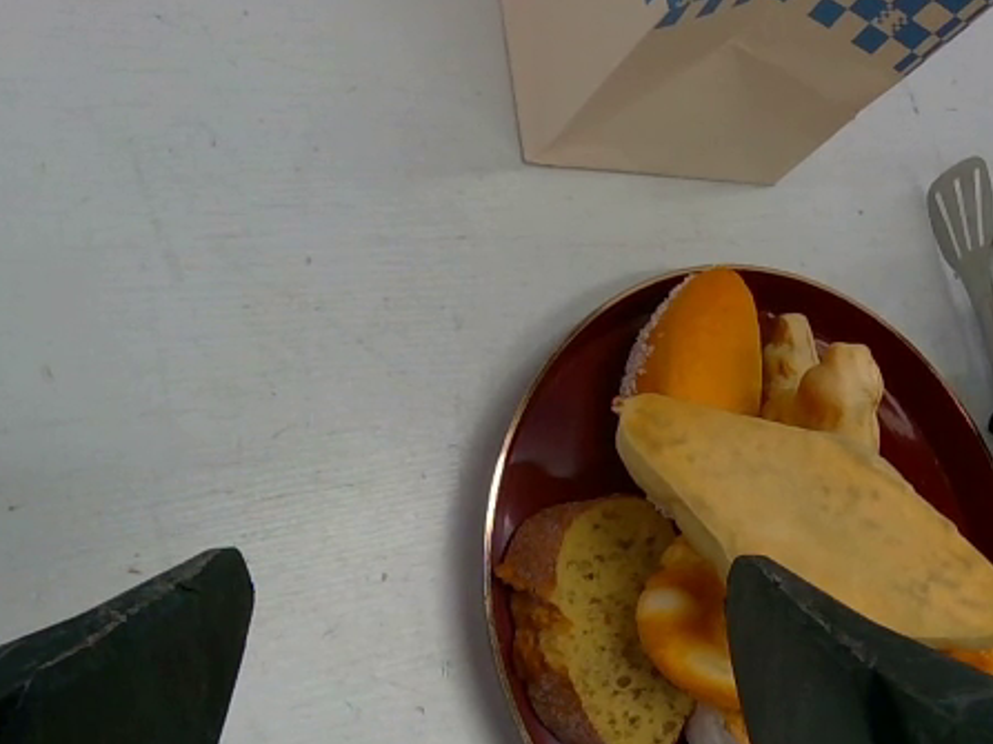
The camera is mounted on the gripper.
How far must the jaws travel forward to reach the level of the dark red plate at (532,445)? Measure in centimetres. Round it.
17 centimetres

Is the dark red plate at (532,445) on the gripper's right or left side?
Right

